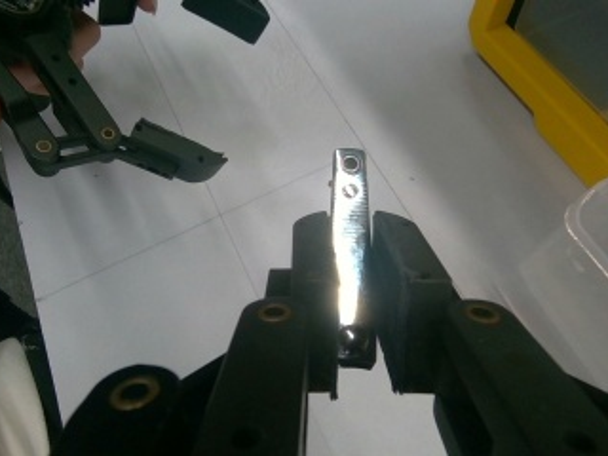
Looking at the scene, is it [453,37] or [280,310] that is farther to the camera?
[453,37]

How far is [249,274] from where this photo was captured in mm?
218

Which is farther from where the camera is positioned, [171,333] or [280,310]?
[171,333]

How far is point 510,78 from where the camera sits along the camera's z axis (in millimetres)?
237

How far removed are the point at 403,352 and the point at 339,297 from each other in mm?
19

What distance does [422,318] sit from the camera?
0.073m

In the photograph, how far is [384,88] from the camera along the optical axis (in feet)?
0.848

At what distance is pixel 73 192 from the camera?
0.801 ft

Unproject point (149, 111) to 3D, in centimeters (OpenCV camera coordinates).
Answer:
(-9.8, -7.4, 26.3)

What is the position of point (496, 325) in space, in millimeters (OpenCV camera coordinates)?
(31, 16, 65)

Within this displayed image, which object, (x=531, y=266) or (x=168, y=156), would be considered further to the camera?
(x=531, y=266)

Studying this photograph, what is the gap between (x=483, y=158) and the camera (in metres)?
0.234

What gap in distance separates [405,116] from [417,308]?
7.83 inches

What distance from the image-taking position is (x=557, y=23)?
21.2cm

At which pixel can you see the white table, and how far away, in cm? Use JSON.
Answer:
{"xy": [196, 276], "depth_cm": 22.0}

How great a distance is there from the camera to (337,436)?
7.32 inches

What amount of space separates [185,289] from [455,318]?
0.174 metres

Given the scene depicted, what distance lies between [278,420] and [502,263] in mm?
193
